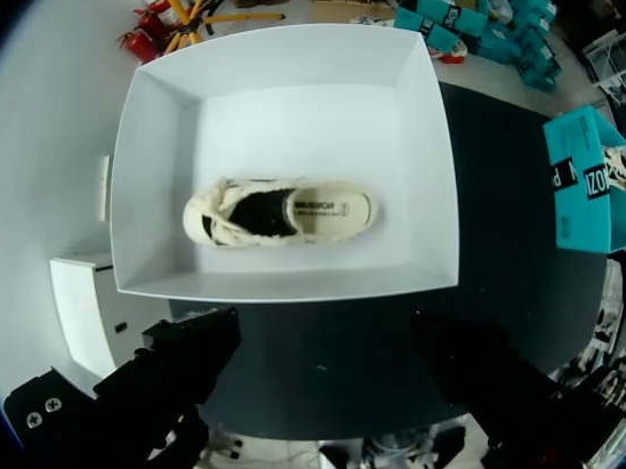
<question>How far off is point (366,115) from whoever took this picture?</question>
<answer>~33 centimetres</answer>
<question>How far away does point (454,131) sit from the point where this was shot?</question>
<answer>~33 centimetres</answer>
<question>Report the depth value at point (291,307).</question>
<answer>~35 centimetres</answer>
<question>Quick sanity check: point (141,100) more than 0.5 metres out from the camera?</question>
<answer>No</answer>
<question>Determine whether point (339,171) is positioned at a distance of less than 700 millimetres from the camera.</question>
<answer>Yes</answer>
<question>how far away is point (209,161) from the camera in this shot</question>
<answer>~35 centimetres</answer>
